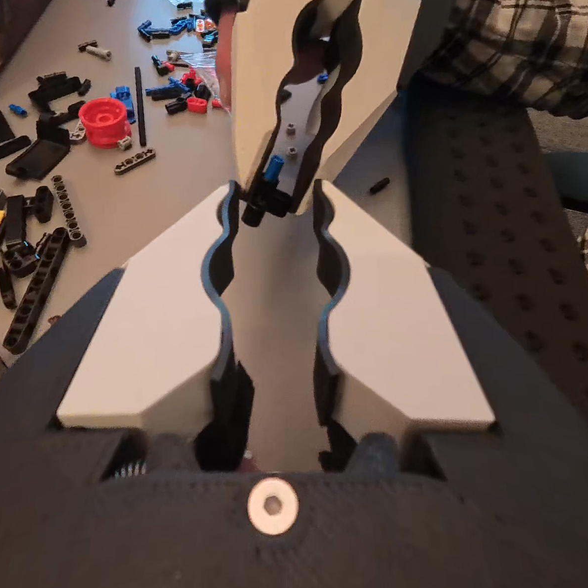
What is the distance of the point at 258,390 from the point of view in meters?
0.202

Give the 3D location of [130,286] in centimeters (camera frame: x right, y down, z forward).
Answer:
(-3.6, -0.3, 8.7)

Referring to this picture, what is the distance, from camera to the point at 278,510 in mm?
57

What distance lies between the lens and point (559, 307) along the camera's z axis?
8.67 inches

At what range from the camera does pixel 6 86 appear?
0.279 metres

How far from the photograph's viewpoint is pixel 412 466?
0.071m

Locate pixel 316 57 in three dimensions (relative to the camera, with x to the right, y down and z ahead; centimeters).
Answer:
(1.2, -12.1, 18.6)

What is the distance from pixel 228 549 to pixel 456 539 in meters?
0.026

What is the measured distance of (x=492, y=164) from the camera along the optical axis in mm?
270

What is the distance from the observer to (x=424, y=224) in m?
0.245

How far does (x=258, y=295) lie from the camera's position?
0.739 feet

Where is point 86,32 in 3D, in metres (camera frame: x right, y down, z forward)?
(-0.191, -0.241, 0.324)

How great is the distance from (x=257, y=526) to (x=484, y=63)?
0.324 meters

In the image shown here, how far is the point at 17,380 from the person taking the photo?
0.070 metres
